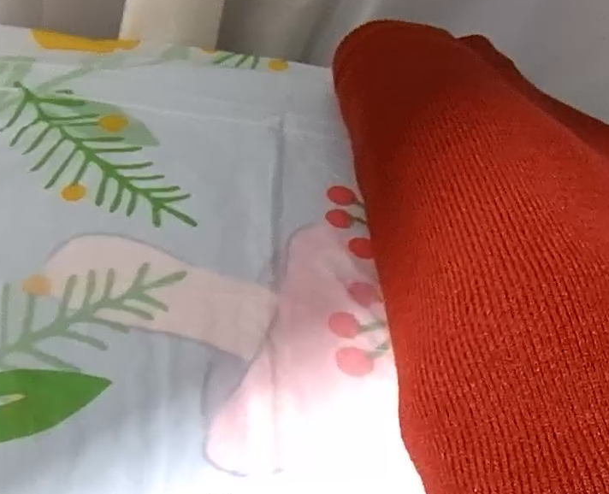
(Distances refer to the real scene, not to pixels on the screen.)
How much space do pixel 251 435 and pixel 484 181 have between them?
104mm

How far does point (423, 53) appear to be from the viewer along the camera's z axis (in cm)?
25.7

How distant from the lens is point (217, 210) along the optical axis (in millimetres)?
252

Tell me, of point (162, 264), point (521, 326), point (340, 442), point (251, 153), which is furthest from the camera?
point (251, 153)

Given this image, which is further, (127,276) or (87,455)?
(127,276)

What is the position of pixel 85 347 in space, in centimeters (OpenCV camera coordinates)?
(-7.0, 2.9, 19.4)

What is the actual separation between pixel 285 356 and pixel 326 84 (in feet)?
0.585

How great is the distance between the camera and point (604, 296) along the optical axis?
5.91 inches

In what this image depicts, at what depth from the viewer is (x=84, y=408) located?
17.9cm

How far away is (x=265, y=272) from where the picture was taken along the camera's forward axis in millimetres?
234

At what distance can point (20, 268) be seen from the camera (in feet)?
0.689

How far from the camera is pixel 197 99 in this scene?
0.983 feet

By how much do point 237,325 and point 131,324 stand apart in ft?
0.117

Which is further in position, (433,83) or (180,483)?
(433,83)

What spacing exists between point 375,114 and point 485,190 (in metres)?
0.075

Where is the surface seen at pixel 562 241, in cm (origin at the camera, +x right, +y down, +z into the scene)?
(6.9, -0.3, 16.5)

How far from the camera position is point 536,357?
14.5cm

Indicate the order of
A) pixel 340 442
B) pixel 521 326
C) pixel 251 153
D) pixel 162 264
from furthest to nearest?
pixel 251 153, pixel 162 264, pixel 340 442, pixel 521 326

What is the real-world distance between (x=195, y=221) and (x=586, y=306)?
0.149 meters

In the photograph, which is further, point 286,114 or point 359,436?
point 286,114

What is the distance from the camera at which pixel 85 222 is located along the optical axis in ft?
0.761

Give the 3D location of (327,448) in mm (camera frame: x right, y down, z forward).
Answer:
(6, 60, 187)

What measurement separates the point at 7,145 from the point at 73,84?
0.164 feet
